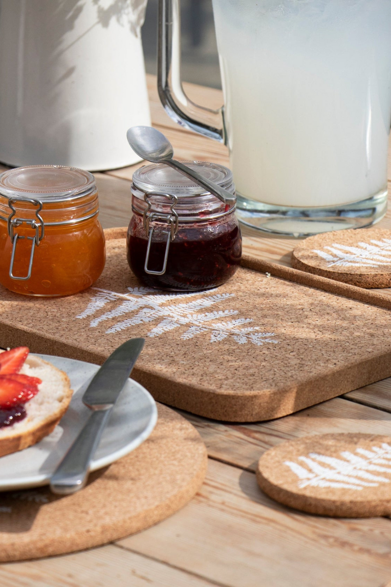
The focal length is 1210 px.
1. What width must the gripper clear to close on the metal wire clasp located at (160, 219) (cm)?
2.6
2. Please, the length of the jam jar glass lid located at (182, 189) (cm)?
7.8
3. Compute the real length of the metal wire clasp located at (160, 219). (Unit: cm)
6.1
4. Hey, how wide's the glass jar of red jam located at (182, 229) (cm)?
8.4
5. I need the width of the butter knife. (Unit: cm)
1.8
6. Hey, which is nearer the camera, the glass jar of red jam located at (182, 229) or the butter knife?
butter knife
